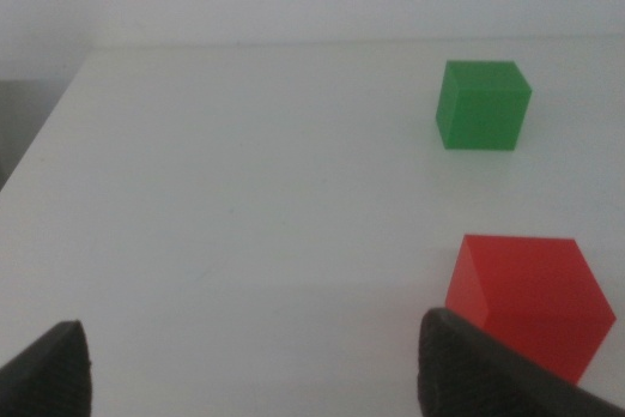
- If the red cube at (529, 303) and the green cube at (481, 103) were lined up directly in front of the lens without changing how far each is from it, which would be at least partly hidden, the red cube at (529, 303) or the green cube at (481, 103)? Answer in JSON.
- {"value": "the green cube"}
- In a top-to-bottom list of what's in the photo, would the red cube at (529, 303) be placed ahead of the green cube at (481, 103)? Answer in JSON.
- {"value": "no"}
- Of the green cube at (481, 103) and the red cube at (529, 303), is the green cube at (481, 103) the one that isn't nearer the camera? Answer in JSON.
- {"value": "yes"}
